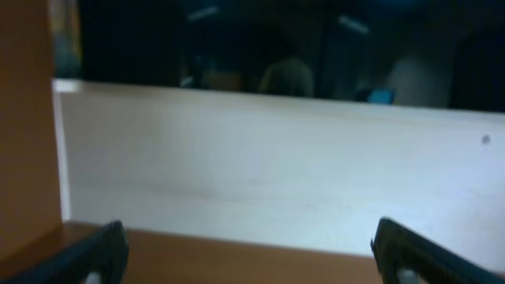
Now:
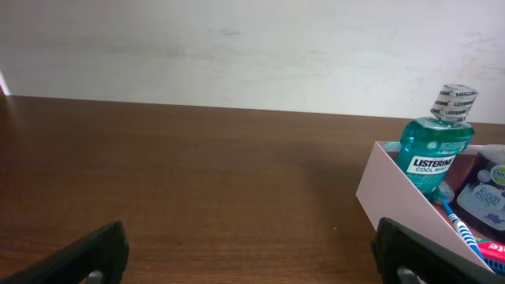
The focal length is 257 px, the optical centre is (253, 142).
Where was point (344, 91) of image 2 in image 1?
[357, 235]
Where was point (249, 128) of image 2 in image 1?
[268, 272]
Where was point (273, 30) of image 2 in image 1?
[291, 183]
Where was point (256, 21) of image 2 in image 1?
[277, 175]
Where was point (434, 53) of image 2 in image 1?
[438, 207]
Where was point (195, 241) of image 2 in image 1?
out of view
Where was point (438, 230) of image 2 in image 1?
out of view
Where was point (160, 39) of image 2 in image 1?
[198, 184]
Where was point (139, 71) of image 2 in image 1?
[176, 207]
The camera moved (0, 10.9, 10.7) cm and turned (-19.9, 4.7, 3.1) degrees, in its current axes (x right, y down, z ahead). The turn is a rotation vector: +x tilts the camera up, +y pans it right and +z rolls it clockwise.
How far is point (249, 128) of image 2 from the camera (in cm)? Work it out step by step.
In image 1: (268, 272)
Lens distortion: small
Without the rotation = (268, 272) rotated by (19.9, -4.7, -3.1) degrees = (250, 173)
Shift in y = 173 - 128 = 45 px
Pixels from centre = 173 - 142 = 31 px
Depth = (focal length * move down - pixels from centre * move ahead) / shift = (257 * 10.9 - 31 * 10.7) / 45 = (2801.3 - 331.7) / 45 = 2469.6 / 45 = 54.9 cm
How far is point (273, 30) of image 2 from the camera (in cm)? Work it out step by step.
In image 1: (291, 183)
Lens distortion: small
Without the rotation = (291, 183) rotated by (19.9, -4.7, -3.1) degrees = (269, 91)
Shift in y = 91 - 30 = 61 px
Pixels from centre = 91 - 142 = -51 px
Depth = (focal length * move down - pixels from centre * move ahead) / shift = (257 * 10.9 - (-51) * 10.7) / 61 = (2801.3 - (-545.7)) / 61 = 3347 / 61 = 54.9 cm
